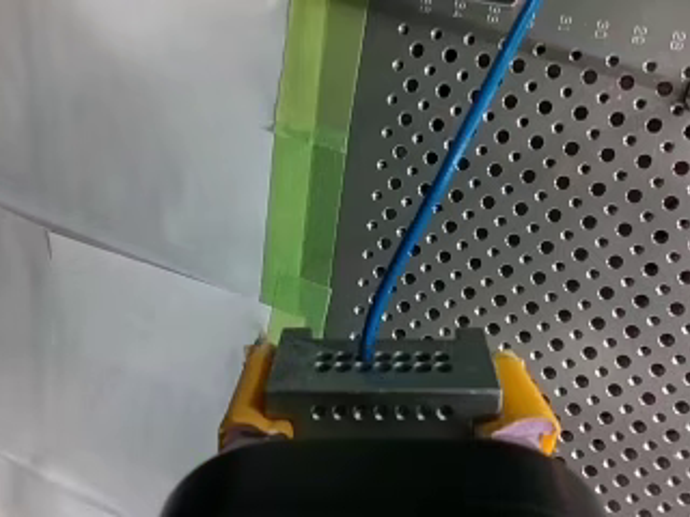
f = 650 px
Q1. Checking: how far is point (535, 283) from my camera right now? Round it. Reply in plain English.
A1. It's roughly 40 cm from the lens.

Q2. depth of point (581, 360)
Round it. Reply in plain English.
A2. The camera is 40 cm from point (581, 360).

Q3. Measure how far point (535, 283) and point (578, 436) are from each other. Round it. Reply in plain English.
A3. Straight line: 11 cm.

